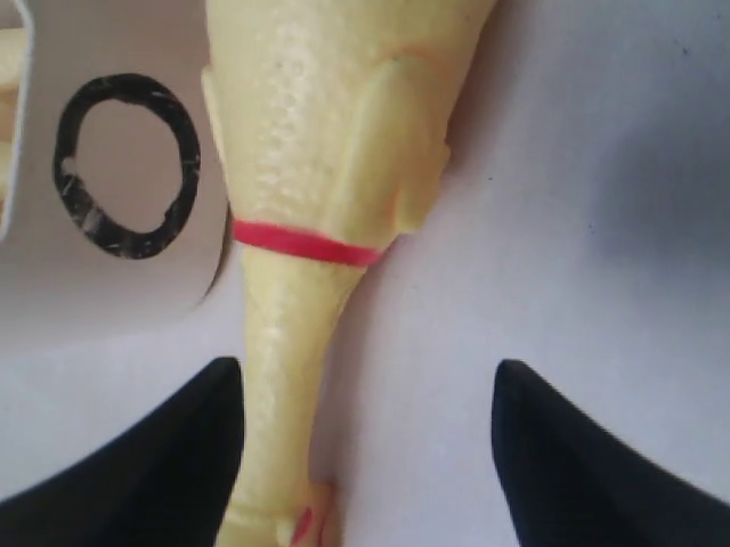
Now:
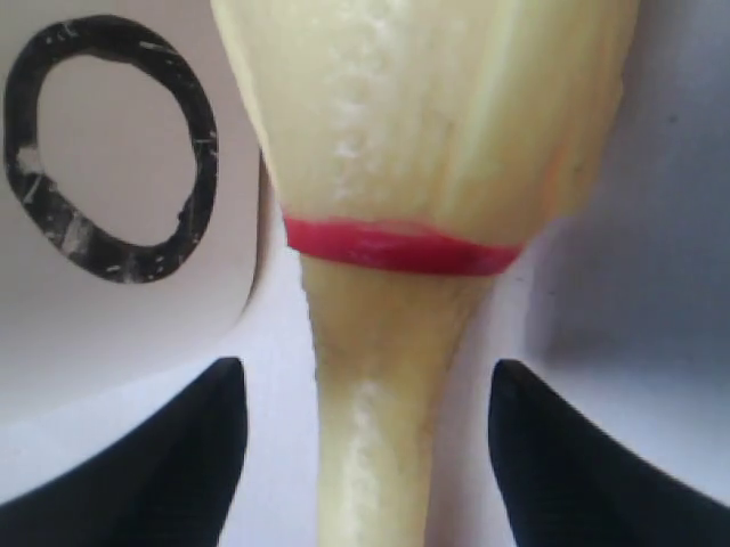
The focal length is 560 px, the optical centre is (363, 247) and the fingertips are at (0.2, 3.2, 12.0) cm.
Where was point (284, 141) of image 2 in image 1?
[232, 168]
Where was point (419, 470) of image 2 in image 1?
[305, 395]
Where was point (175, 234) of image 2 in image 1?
[161, 226]
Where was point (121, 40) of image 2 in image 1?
[139, 90]
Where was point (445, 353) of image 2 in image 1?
[326, 315]
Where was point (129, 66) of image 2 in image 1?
[142, 107]
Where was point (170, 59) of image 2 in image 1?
[171, 104]
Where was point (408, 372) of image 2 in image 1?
[299, 325]
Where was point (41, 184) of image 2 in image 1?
[74, 183]
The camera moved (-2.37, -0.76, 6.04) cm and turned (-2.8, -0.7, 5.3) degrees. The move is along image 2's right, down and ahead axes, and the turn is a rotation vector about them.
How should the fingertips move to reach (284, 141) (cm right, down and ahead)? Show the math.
Match in image 1: (232, 168)
Lens distortion: small
With the camera's turn undone = (232, 168) rotated by (2.8, 0.7, -5.3) degrees = (230, 152)
Disparity in x = 230 − 284 = -54 px
Pixels from centre = 230 − 363 = -133 px
Depth = (focal length × move right − pixels from centre × move ahead) / disparity = (560 × (-2.37) − (-133) × 6.04) / (-54) = (-1327.2 − (-803.32)) / (-54) = -523.88 / (-54) = 9.7 cm
Right of the camera = (x − centre x) × depth / focal length = (284 − 363) × 9.7 / 560 = -1.4 cm
Down from the camera = (y − centre y) × depth / focal length = (141 − 247) × 9.7 / 560 = -1.8 cm
From the fingertips = (right, down, depth) − fingertips = (-1.4, -1.8, 9.7) − (0.2, 3.2, 12.0) = (-1.6, -5.0, -2.3) cm
Would the fingertips close on that exact spot? no
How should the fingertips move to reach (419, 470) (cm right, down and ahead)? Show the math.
Match in image 1: (305, 395)
Lens distortion: small
With the camera's turn undone = (305, 395) rotated by (2.8, 0.7, -5.3) degrees = (325, 370)
Disparity in y = 370 − 470 = -100 px
Pixels from centre = 370 − 247 = 123 px
Depth = (focal length × move down − pixels from centre × move ahead) / disparity = (560 × (-0.76) − 123 × 6.04) / (-100) = (-425.6 − 742.92) / (-100) = -1168.52 / (-100) = 11.7 cm
Right of the camera = (x − centre x) × depth / focal length = (419 − 363) × 11.7 / 560 = 1.2 cm
Down from the camera = (y − centre y) × depth / focal length = (470 − 247) × 11.7 / 560 = 4.7 cm
From the fingertips = (right, down, depth) − fingertips = (1.2, 4.7, 11.7) − (0.2, 3.2, 12.0) = (1.0, 1.5, -0.3) cm
Would the fingertips close on that exact spot? maybe
